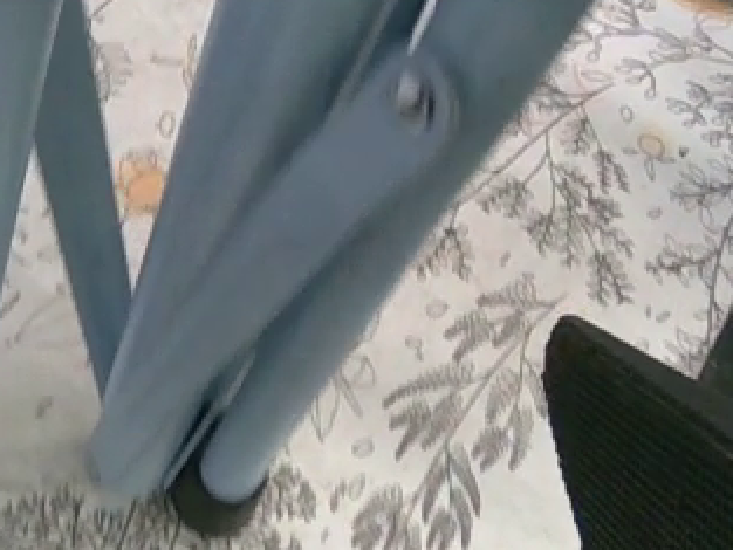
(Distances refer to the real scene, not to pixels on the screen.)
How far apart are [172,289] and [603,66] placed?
24.6 centimetres

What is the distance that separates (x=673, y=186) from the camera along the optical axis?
13.10 inches

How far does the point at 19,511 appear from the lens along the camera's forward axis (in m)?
0.221

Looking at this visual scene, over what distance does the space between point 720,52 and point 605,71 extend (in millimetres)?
52

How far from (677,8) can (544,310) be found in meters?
0.156

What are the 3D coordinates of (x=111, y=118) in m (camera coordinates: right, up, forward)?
(-0.074, 0.045, 0.283)

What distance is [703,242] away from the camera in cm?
32.3

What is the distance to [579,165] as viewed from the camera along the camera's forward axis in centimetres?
32.5

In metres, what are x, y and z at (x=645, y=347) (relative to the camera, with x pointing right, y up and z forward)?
(0.077, -0.020, 0.296)

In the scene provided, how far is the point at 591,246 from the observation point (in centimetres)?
30.9

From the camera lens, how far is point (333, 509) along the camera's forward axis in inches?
9.59

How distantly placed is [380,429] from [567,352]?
12.2 cm

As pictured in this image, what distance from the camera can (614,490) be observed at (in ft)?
0.411

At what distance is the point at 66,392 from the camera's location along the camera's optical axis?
238 millimetres

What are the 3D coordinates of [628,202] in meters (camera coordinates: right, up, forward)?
(0.081, 0.023, 0.323)

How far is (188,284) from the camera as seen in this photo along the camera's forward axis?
14.2cm
